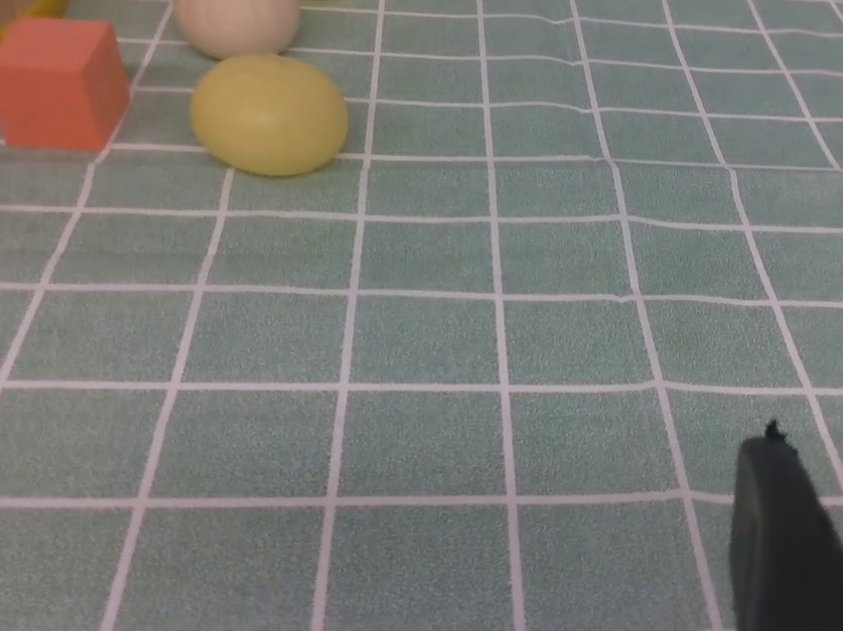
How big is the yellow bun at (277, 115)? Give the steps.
Physical size ≈ 5.6 cm
Edges: (190, 115), (347, 115)
Size in pixels = 347 - 190 = 157 px
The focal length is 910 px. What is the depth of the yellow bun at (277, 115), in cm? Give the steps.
Depth = focal length · physical size / size in pixels = 910 · 5.6 / 157 = 32.5 cm
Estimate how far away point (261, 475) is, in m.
0.248
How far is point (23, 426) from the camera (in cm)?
25.4
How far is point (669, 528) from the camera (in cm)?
24.6
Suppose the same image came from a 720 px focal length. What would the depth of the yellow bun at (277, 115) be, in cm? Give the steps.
Depth = focal length · physical size / size in pixels = 720 · 5.6 / 157 = 25.7 cm
